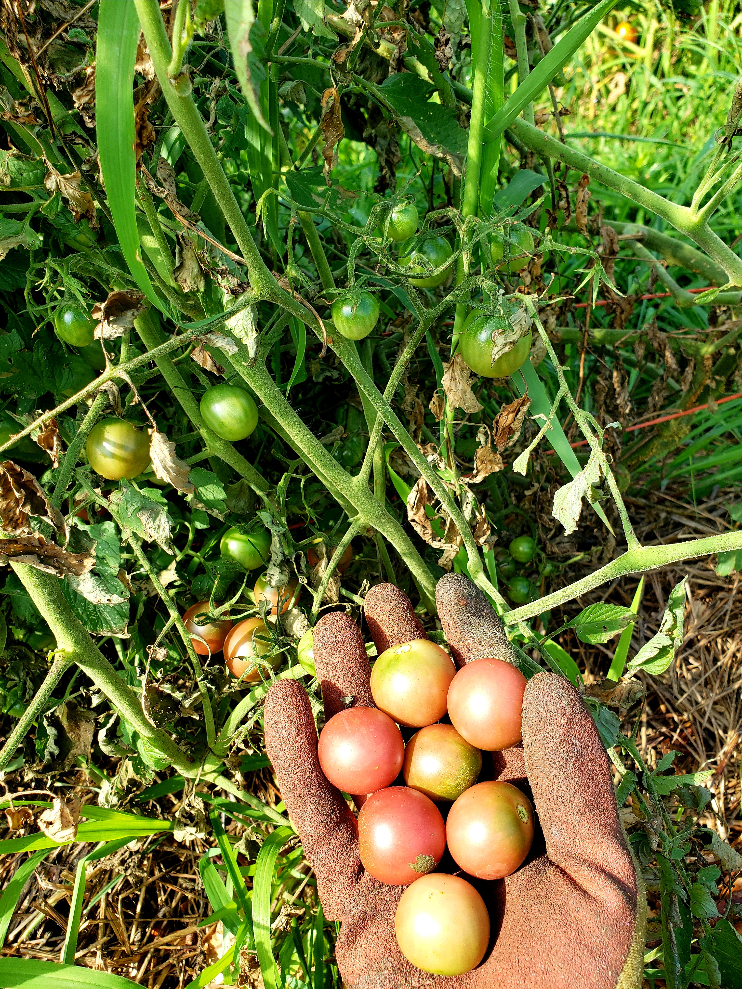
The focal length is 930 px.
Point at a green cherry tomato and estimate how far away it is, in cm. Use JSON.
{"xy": [484, 343], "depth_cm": 33.0}
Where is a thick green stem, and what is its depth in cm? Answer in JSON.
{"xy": [94, 661], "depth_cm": 35.9}
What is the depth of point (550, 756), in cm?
32.0
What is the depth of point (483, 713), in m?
0.34
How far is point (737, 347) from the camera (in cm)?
49.3
